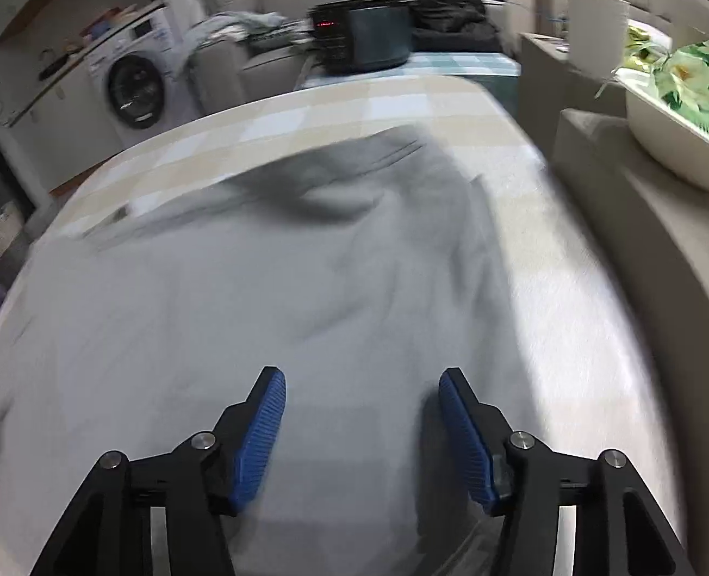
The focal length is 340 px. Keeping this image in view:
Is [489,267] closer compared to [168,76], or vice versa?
[489,267]

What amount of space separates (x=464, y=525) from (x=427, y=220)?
15.0cm

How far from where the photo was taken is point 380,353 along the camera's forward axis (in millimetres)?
137

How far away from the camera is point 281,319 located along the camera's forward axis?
0.516 ft

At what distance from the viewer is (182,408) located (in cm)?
13.5

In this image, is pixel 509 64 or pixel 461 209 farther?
pixel 509 64

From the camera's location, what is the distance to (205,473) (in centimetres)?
6.4

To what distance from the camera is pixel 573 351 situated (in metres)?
0.137

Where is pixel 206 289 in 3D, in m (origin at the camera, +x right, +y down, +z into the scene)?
(-0.086, 0.001, 0.180)

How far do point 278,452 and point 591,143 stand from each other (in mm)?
247

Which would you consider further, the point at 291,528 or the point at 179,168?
the point at 179,168

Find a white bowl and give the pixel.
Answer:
(684, 136)

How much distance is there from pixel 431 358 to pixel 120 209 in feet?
1.142

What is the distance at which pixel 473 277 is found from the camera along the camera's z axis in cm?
15.2

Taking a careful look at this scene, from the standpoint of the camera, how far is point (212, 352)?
0.153 metres

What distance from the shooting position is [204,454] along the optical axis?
6.7cm

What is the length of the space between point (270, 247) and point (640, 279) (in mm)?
210

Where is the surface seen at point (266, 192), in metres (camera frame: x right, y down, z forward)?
(-0.059, -0.064, 0.213)
